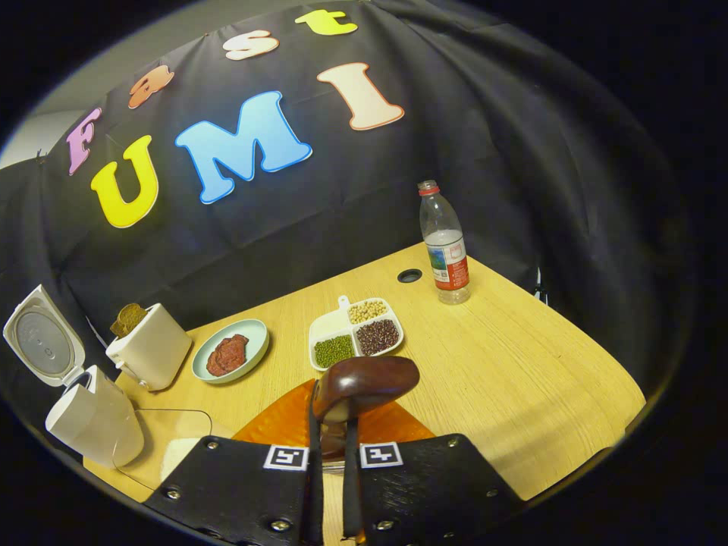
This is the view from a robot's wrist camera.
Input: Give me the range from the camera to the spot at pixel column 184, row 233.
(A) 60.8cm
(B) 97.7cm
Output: (A)
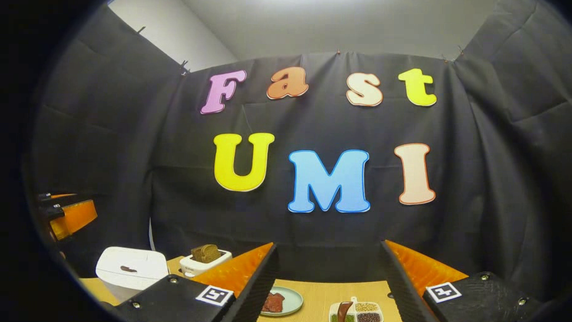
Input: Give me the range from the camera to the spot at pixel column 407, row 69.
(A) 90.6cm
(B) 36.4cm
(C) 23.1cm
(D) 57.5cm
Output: (A)
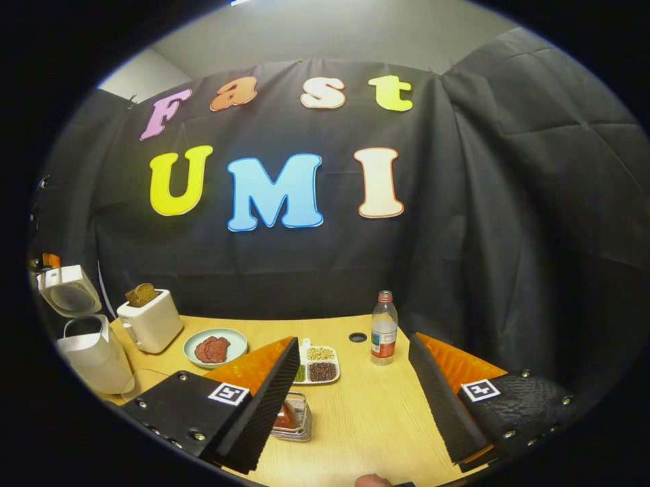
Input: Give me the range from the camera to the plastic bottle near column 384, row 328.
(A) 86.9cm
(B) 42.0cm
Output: (B)
